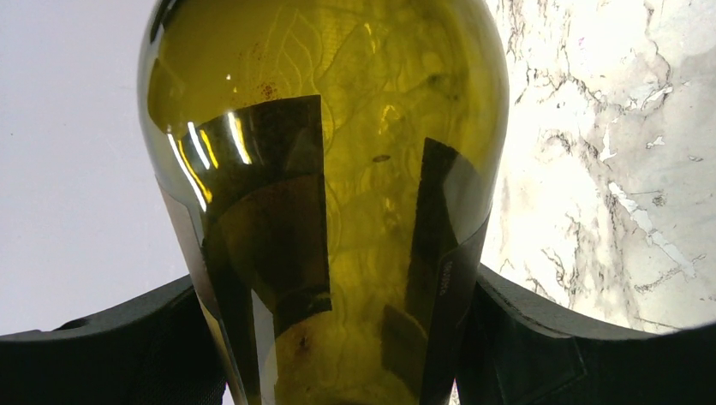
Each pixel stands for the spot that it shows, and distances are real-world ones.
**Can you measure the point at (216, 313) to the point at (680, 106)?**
~0.223 metres

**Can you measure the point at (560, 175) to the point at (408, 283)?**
~0.215 metres

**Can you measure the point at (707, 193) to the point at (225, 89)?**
~0.216 metres

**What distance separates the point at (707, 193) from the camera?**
~0.169 metres

